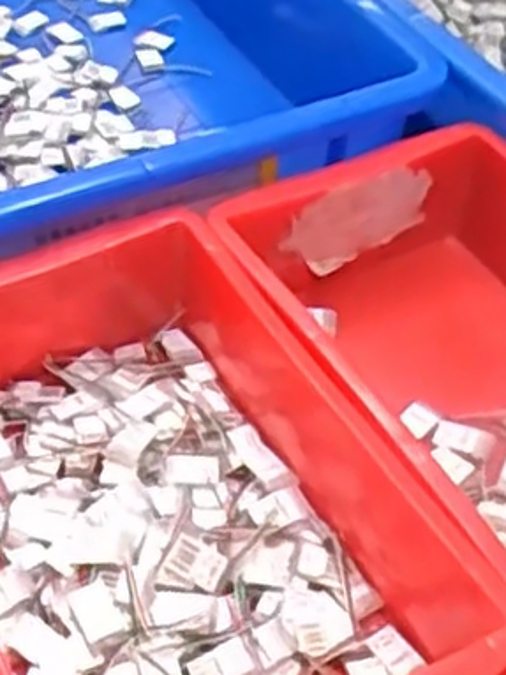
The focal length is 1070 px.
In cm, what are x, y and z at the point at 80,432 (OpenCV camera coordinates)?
(-6.0, 3.3, 37.0)

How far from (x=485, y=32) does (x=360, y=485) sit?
11.45 inches

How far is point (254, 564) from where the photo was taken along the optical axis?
1.110 ft

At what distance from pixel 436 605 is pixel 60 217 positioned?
0.175 m

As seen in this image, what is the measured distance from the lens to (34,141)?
464 mm

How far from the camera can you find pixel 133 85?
0.516m

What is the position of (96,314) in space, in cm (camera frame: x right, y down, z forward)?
(-6.0, -0.9, 40.8)

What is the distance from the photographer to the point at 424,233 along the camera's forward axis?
0.446m

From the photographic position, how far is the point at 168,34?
54.5 centimetres

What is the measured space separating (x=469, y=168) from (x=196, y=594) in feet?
0.670

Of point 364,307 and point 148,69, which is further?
point 148,69

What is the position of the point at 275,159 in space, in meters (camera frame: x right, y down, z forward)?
(0.009, -0.067, 0.398)

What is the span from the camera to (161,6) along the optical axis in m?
0.553

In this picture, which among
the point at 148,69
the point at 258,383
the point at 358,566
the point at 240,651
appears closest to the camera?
the point at 240,651

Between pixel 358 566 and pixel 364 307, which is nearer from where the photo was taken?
pixel 358 566

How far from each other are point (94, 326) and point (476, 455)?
14.7 cm

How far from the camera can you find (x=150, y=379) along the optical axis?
38.6cm

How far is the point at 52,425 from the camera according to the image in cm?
37.0

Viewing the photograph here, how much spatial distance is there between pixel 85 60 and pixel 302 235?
0.586ft

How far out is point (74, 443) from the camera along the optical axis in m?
0.367

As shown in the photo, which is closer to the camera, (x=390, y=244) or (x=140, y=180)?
(x=140, y=180)

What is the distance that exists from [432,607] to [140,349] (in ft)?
0.455

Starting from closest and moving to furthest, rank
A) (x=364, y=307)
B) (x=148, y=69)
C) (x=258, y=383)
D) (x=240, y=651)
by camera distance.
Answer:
1. (x=240, y=651)
2. (x=258, y=383)
3. (x=364, y=307)
4. (x=148, y=69)
